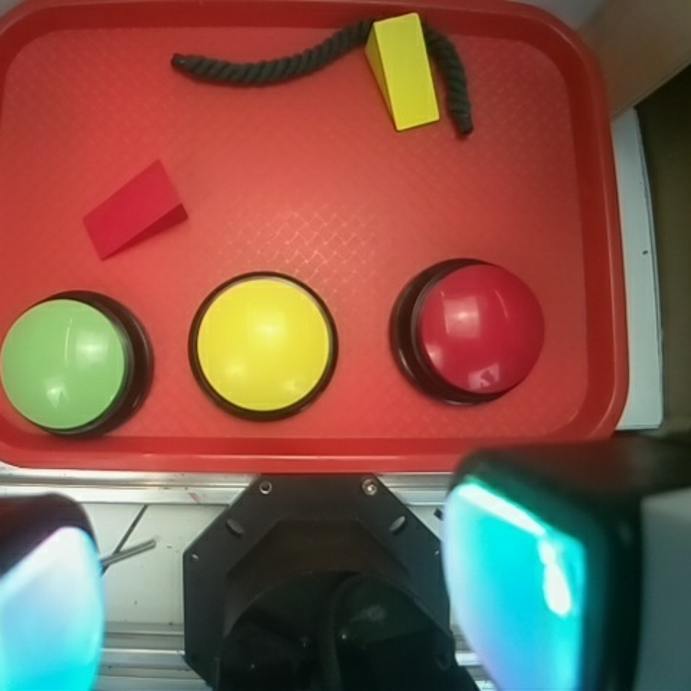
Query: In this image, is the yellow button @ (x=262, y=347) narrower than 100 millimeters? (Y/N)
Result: Y
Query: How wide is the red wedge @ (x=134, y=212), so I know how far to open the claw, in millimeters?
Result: I'd put it at 34 millimeters.
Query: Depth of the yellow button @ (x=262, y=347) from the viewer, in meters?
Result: I'd say 0.256 meters.
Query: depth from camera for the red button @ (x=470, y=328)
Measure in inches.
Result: That's 10.1 inches.
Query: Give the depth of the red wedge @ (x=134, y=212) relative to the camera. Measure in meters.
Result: About 0.283 meters.
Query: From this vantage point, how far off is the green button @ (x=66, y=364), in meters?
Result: About 0.257 meters.
